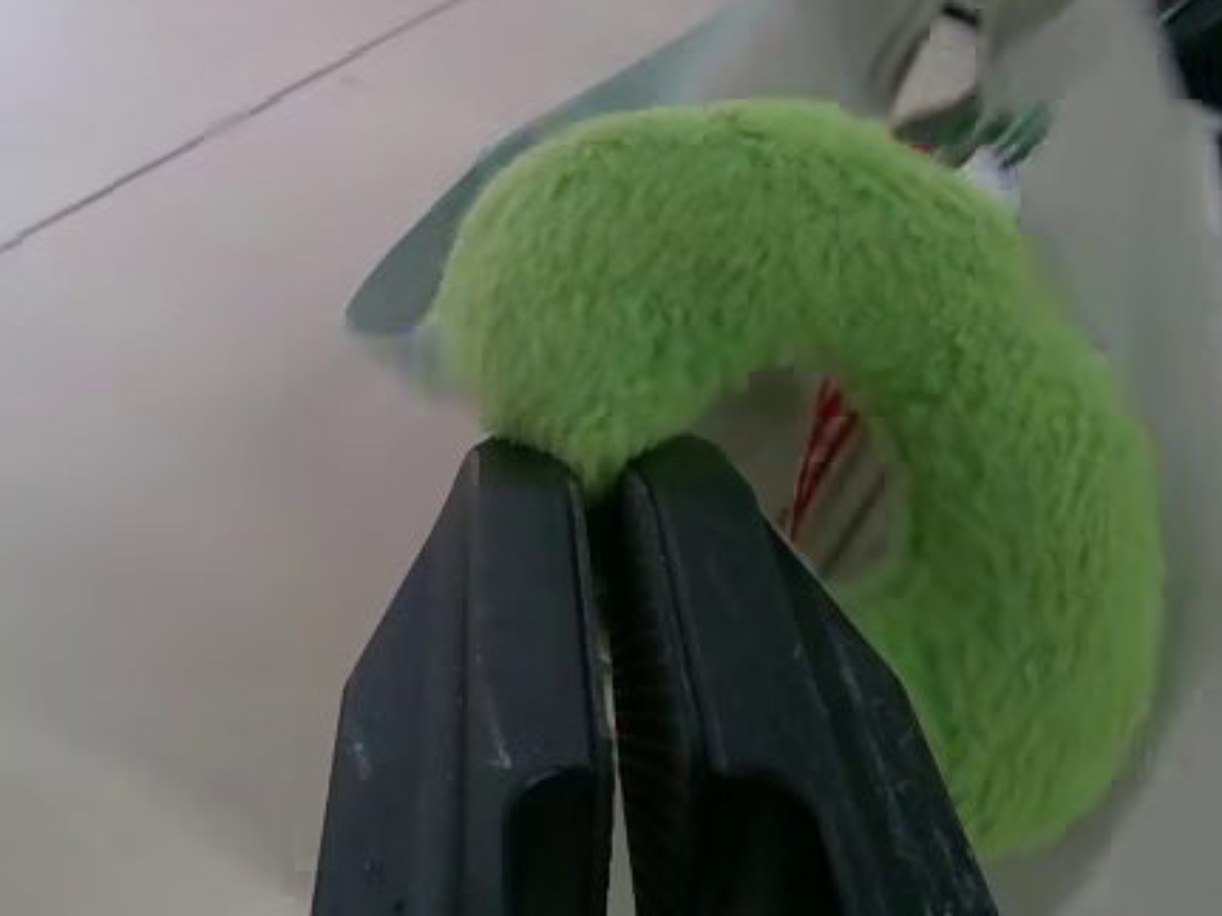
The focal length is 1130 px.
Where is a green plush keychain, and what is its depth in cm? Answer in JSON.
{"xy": [650, 259], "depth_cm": 8.9}
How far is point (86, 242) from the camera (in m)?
0.32
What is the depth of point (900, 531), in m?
0.10
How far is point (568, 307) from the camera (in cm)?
8.8
